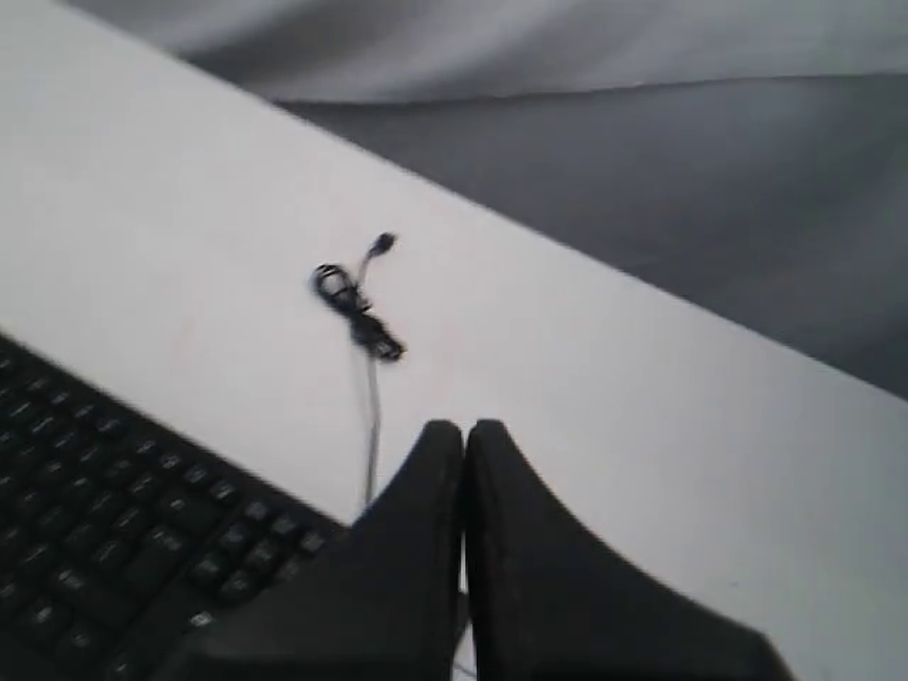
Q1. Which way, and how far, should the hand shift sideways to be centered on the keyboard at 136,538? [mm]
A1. left by 166 millimeters

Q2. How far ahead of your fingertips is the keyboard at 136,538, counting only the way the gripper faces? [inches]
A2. 8.2 inches

